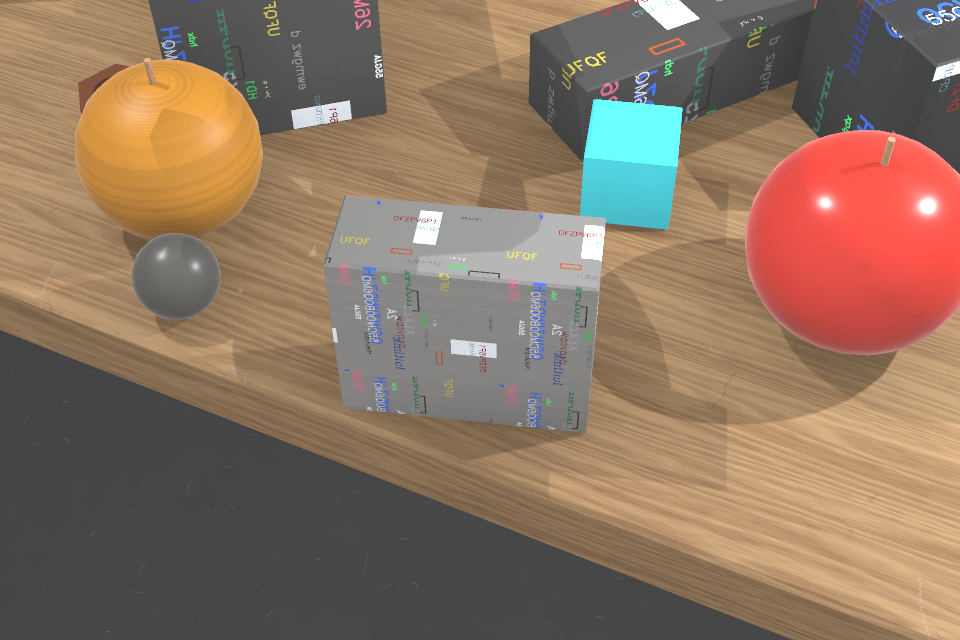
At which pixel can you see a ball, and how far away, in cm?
(175, 276), 44.1 cm

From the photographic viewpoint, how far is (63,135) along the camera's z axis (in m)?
0.534

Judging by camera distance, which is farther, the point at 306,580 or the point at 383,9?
the point at 306,580

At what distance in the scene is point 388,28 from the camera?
58.3 cm

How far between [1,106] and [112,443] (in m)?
0.750

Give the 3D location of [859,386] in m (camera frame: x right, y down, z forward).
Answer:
(0.132, 0.023, 0.440)

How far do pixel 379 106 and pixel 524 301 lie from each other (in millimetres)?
186

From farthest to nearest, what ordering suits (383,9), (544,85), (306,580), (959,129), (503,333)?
(306,580) → (383,9) → (544,85) → (959,129) → (503,333)

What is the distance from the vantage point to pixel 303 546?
1.168m

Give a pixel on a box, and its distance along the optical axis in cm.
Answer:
[465, 311], 38.9 cm

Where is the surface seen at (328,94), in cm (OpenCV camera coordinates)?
(-6.3, -9.4, 52.6)

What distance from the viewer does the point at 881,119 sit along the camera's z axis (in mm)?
483

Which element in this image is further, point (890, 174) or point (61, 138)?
point (61, 138)

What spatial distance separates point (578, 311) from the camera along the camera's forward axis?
382mm

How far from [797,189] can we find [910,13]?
0.333 feet

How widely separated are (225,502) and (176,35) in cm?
77.9

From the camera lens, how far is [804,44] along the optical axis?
0.539m

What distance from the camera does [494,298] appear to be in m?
0.383

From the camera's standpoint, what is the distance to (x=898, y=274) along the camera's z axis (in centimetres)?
39.9
